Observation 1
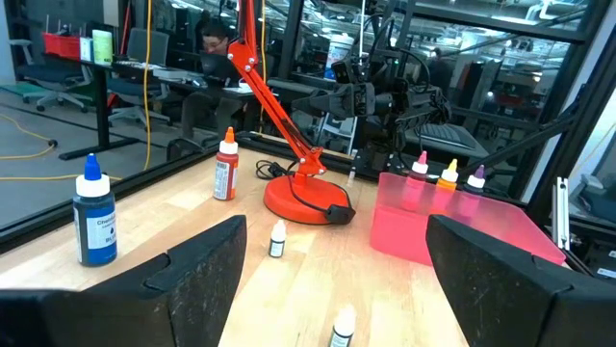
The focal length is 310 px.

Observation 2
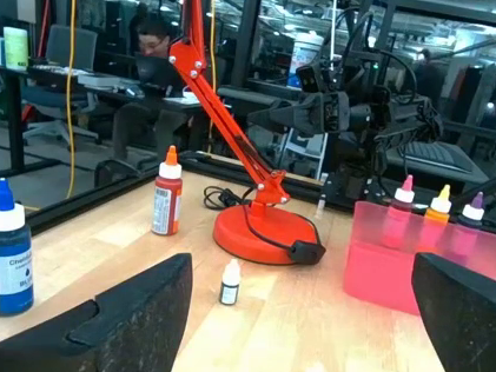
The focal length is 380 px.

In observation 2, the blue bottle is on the left.
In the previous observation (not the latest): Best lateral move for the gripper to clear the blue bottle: right.
